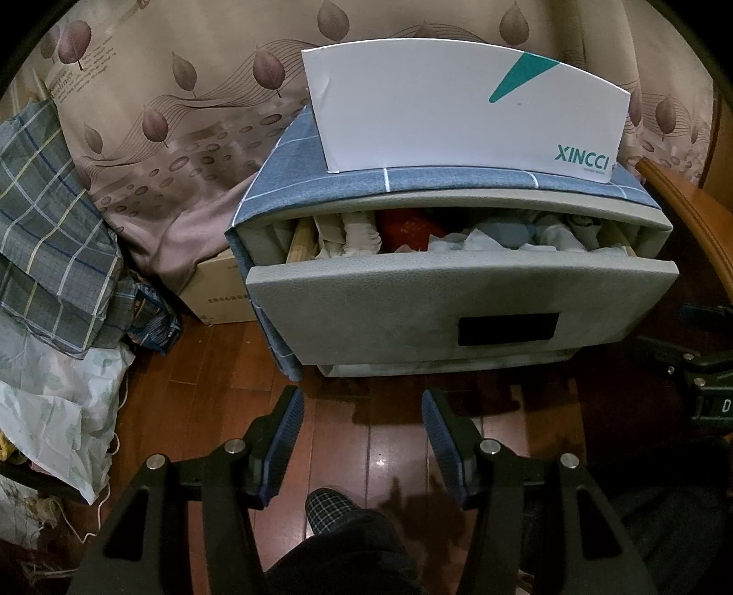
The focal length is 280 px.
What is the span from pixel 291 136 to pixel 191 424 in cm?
68.5

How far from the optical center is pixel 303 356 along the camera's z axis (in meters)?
0.307

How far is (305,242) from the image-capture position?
287mm

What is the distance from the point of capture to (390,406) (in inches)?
22.44

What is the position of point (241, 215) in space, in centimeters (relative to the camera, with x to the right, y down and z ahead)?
(-10.2, -8.4, 21.2)

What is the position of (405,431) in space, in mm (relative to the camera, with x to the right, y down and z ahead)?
(88, 235, 537)

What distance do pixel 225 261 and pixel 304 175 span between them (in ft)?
1.265

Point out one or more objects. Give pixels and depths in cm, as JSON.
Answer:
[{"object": "white XINCCI shoe box", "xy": [458, 110], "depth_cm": 16.8}, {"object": "cardboard box", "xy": [215, 292], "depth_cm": 62.4}]

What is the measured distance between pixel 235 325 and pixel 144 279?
31.6cm

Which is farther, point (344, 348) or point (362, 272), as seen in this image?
point (344, 348)

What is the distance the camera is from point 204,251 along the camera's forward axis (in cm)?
53.5

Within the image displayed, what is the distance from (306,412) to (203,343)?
1.285ft

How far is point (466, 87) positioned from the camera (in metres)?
0.149

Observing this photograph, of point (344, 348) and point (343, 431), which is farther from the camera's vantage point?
point (343, 431)

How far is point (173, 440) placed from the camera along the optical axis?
570 millimetres

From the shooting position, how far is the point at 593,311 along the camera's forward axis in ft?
0.725

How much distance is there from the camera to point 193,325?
0.775 m

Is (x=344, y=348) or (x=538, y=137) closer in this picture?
(x=538, y=137)
